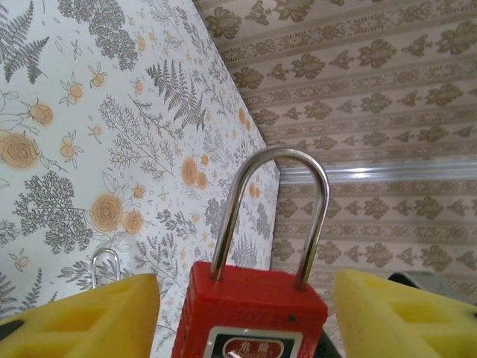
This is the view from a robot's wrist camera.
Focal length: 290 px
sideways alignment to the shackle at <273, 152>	1 cm right
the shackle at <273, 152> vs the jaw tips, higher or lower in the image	Higher
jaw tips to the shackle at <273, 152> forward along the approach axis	2 cm
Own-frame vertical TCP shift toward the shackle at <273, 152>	Up
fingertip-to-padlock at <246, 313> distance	2 cm
